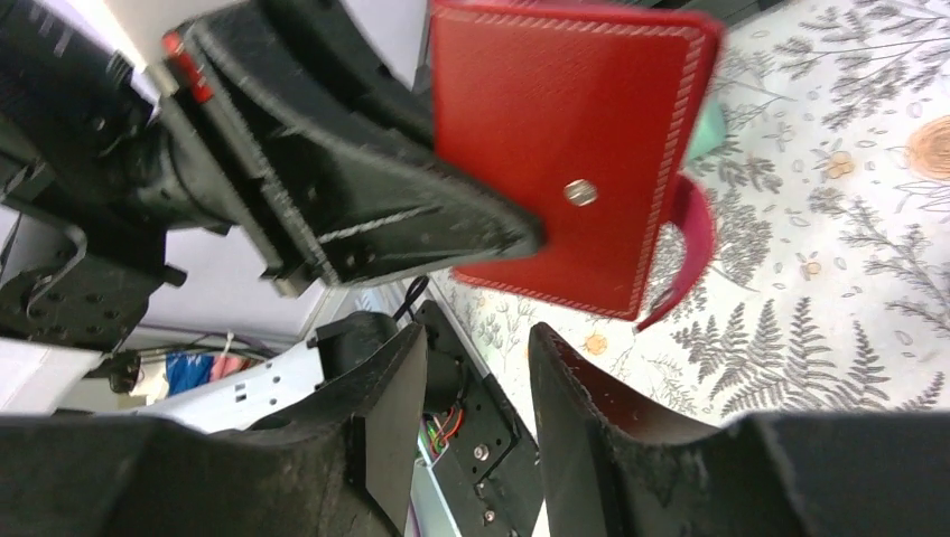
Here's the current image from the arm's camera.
The scene depth at the card holder at 583,145 is 13.5 cm.
In this image, the card holder at 583,145 sits on the gripper's right.
